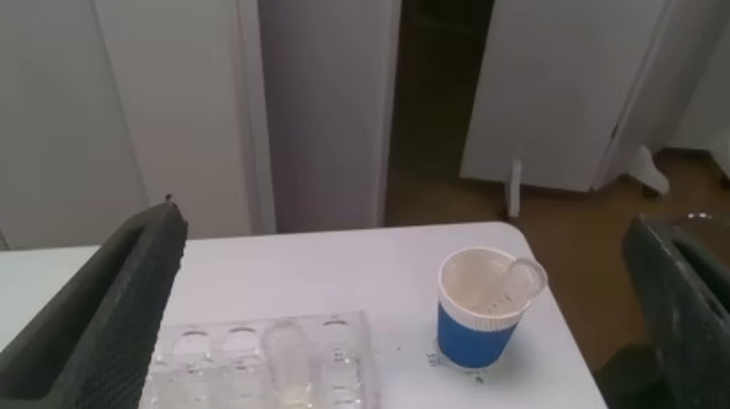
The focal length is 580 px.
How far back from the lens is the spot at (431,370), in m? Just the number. 0.495
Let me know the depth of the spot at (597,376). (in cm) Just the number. 118.8
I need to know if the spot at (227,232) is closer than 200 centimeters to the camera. Yes
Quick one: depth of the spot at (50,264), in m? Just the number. 0.567
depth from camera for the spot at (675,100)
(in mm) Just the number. 1712
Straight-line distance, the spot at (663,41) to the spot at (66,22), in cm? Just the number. 131.4
